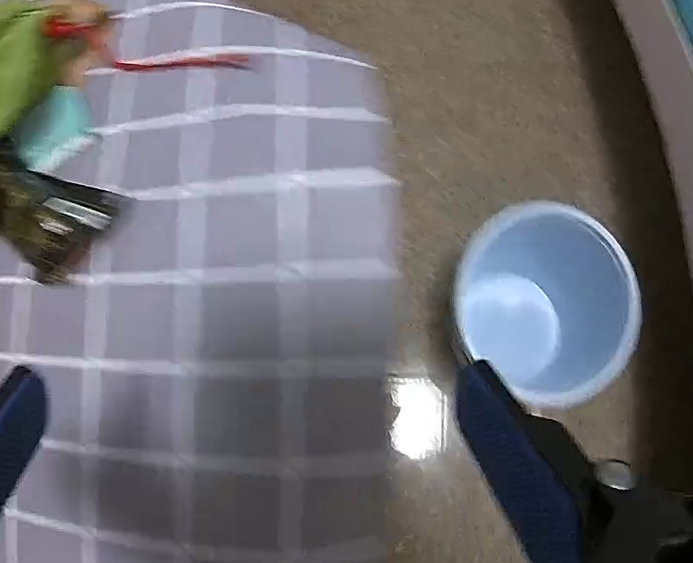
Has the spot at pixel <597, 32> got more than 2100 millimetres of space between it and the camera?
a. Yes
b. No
b

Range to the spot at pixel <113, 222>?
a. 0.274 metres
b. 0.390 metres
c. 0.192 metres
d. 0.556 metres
c

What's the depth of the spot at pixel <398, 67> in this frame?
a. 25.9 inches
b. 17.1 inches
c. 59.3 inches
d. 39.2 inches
d

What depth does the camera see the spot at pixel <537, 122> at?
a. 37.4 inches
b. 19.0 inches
a

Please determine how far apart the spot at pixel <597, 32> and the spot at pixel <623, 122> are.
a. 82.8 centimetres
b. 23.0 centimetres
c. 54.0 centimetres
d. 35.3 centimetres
b

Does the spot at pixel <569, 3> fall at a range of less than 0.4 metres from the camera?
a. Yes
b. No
b

